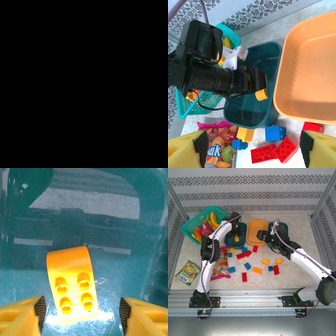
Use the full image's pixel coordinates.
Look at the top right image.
Q1. Set the gripper width for the blue lego at (274, 133): how wide is it?
A1. Approximately 0.034 metres.

Q2. Sanity check: how long is the blue lego at (274, 133) really?
A2. Approximately 0.048 metres.

